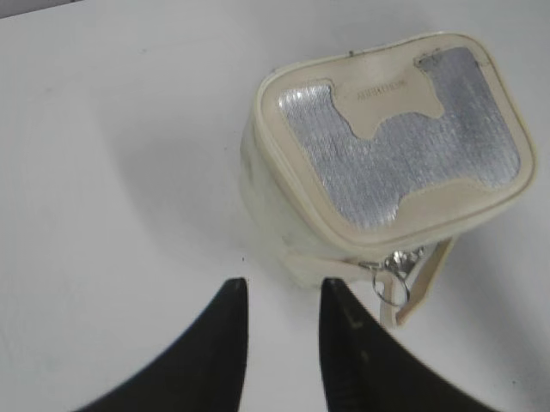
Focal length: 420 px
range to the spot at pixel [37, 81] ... 0.38 meters
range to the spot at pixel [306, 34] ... 0.45 meters
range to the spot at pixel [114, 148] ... 0.37 meters
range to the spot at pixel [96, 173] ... 0.36 meters
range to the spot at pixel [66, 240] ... 0.34 meters
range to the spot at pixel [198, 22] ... 0.43 meters
